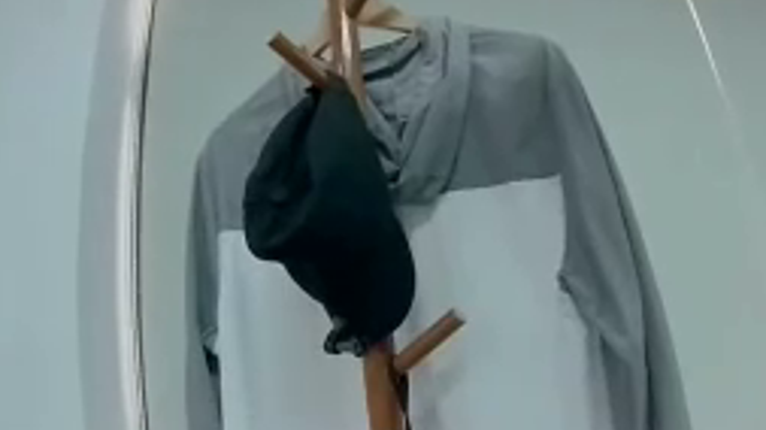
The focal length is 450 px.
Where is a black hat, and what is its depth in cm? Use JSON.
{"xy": [319, 213], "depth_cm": 34.0}
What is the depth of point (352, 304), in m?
0.384
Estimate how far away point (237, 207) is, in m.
0.517
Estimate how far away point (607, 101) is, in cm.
123.0
